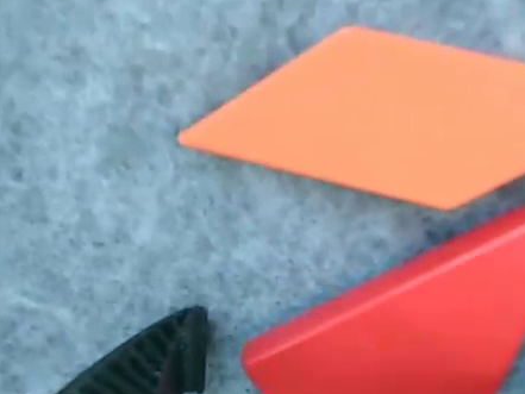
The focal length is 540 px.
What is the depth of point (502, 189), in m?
0.097
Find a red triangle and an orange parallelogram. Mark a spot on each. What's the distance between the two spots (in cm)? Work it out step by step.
Red triangle: pixel (442, 326), depth ≈ 9.7 cm
Orange parallelogram: pixel (406, 116), depth ≈ 8.7 cm
Gap across the image ≈ 3.7 cm
Depth gap = 9.7 − 8.7 = 1.0 cm
Total distance = √(gap across the image² + depth gap²) = √(3.7² + 1.0²) = 3.8 cm
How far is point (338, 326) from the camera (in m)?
0.100
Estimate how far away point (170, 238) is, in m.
0.110
